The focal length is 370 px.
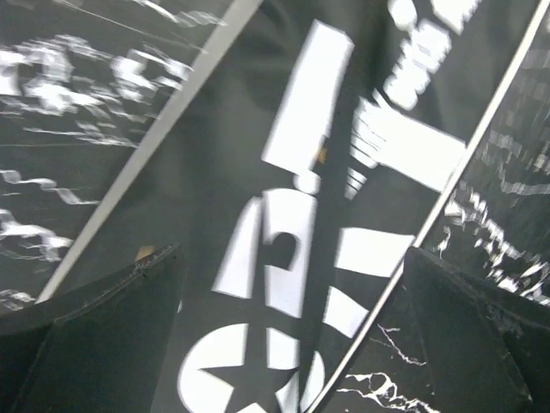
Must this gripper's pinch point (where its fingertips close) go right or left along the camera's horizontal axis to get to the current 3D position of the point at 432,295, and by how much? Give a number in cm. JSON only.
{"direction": "right", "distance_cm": 4.2}

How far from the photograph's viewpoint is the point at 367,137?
0.676 ft

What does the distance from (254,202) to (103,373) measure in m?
0.15

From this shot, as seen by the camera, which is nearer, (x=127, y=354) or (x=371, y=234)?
(x=127, y=354)

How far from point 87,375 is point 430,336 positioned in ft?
0.32

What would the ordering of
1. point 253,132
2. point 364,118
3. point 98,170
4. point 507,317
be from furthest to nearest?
point 98,170, point 253,132, point 364,118, point 507,317

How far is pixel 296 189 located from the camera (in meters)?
0.22

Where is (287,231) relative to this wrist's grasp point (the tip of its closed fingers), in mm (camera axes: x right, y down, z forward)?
(1, -4, 83)

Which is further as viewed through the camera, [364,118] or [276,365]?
[276,365]

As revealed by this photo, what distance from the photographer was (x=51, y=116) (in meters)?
0.25

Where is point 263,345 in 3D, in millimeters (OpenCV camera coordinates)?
(-7, 95, 254)

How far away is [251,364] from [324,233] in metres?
0.11

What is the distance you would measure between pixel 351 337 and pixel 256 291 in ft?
0.25

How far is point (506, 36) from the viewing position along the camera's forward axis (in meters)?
0.19

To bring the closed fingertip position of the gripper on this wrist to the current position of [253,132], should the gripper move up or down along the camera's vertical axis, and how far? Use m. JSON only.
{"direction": "up", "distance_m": 0.064}

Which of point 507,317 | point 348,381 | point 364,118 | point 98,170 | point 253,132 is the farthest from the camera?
point 348,381

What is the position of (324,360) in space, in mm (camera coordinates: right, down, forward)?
(36, 110, 264)

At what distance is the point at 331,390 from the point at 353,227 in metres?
0.15

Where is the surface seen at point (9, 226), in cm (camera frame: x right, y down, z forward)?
(-18.4, 1.4, 27.0)

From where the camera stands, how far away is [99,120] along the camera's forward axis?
24.8cm

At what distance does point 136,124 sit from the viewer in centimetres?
24.7

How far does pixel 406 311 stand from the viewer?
271 mm

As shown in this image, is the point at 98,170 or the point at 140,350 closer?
the point at 140,350

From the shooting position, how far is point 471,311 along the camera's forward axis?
0.09 metres

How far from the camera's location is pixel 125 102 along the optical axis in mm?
244

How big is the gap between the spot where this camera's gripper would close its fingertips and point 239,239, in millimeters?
91

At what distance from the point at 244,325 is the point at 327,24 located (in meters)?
0.19
